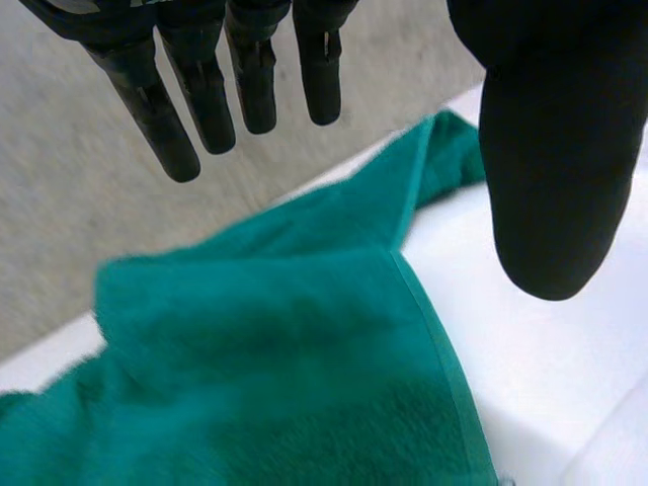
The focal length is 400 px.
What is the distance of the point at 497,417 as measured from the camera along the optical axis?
0.501ft

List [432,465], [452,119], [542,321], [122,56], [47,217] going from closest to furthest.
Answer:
[122,56] → [432,465] → [542,321] → [452,119] → [47,217]

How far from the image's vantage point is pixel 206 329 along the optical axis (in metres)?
0.227

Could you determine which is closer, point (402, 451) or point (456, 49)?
point (402, 451)

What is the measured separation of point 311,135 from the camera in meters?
0.656

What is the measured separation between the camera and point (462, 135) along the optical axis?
13.94 inches

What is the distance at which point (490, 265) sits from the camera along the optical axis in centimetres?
23.2

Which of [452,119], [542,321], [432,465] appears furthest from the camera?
[452,119]

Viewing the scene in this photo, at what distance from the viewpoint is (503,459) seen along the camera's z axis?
139 millimetres

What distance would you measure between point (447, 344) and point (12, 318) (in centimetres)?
55.3

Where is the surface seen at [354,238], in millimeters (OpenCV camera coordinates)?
(22, -6, 297)

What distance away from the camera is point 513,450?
140 mm

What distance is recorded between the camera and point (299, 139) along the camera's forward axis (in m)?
0.646

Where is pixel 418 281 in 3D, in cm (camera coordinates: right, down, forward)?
(5.2, 2.0, 22.1)

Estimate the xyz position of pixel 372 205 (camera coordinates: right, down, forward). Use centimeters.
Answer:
(3.7, -3.3, 31.7)

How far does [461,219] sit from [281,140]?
0.404m

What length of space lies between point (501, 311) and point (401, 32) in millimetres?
660

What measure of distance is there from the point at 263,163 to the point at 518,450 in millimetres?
551

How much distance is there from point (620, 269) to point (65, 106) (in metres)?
0.586

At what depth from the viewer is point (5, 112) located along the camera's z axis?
1.529 ft

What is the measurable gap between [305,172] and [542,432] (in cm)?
56.5

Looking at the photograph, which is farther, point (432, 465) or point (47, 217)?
point (47, 217)

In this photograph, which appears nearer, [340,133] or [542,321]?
[542,321]
